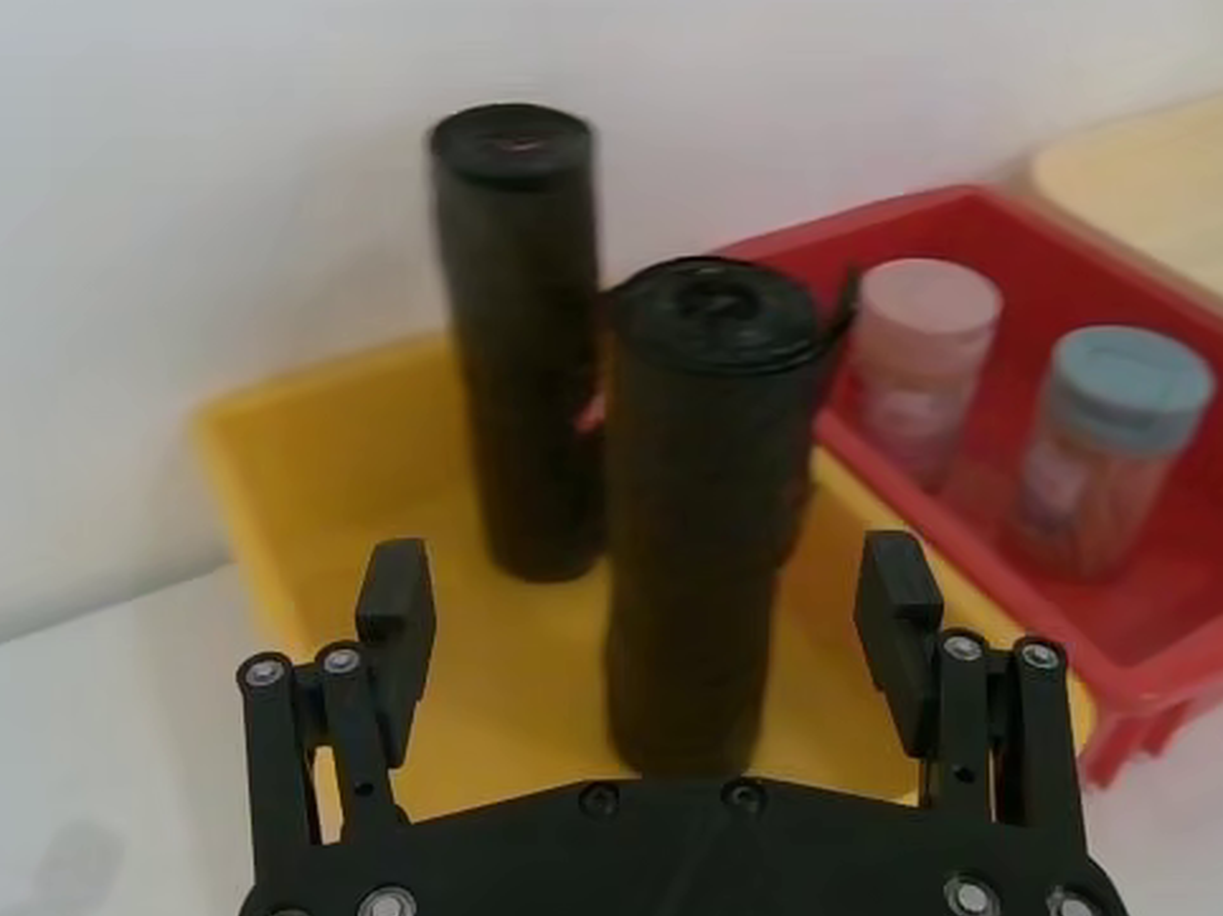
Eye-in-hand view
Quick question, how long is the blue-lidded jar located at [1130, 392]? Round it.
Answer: 4 inches
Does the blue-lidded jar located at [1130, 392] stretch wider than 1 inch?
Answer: yes
